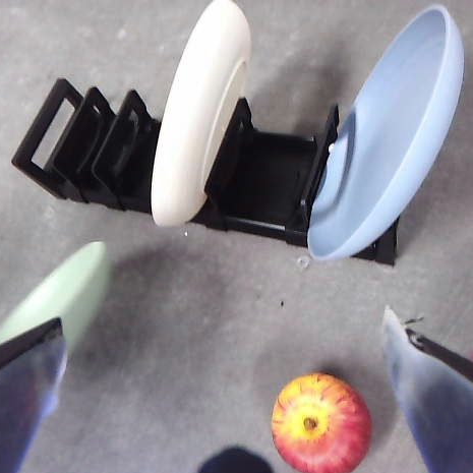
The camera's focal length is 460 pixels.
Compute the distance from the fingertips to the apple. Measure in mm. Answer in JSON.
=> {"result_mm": 71}
